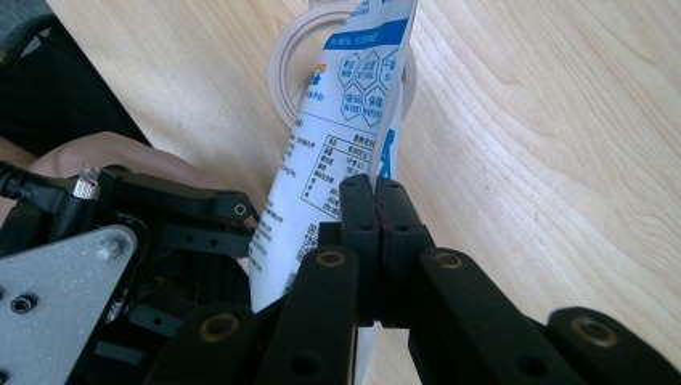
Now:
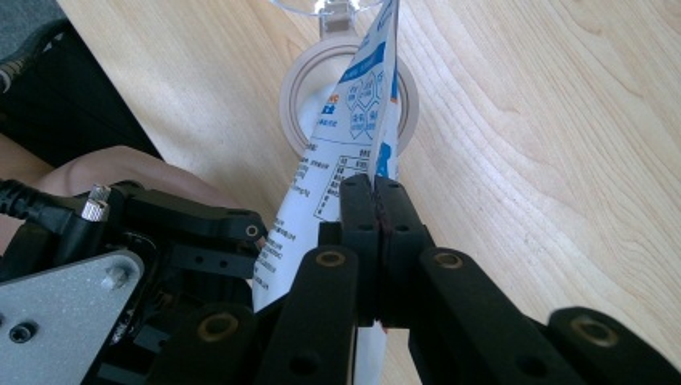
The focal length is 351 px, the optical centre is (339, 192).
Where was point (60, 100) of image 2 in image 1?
[48, 95]
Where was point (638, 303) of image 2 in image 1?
[658, 280]
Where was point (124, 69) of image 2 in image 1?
[111, 59]
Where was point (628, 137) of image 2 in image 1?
[640, 105]
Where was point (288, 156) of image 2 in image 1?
[283, 141]
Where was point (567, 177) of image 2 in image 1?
[577, 150]
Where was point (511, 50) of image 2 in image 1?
[512, 20]
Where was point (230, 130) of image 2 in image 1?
[222, 117]
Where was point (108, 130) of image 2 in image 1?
[99, 125]
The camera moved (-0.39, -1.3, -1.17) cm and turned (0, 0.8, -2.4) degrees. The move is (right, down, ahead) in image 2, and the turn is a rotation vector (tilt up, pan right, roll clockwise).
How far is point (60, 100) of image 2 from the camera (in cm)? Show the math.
Same point in image 1: (48, 95)
Lens distortion: small
Corrected for the turn = (48, 95) rotated by (0, -0.8, 2.4) degrees = (44, 82)
Shift in y = 82 - 100 = -18 px
Pixels from centre = 82 - 192 = -110 px
Depth = (focal length * move down - pixels from centre * move ahead) / shift = (351 * (-1.3) - (-110) * (-1.17)) / (-18) = (-456.3 - 128.7) / (-18) = -585 / (-18) = 32.5 cm
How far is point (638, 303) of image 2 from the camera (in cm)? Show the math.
Same point in image 1: (658, 280)
Lens distortion: small
Corrected for the turn = (658, 280) rotated by (0, -0.8, 2.4) degrees = (645, 292)
Shift in y = 292 - 303 = -11 px
Pixels from centre = 292 - 192 = 100 px
Depth = (focal length * move down - pixels from centre * move ahead) / shift = (351 * (-1.3) - 100 * (-1.17)) / (-11) = (-456.3 - (-117)) / (-11) = -339.3 / (-11) = 30.8 cm
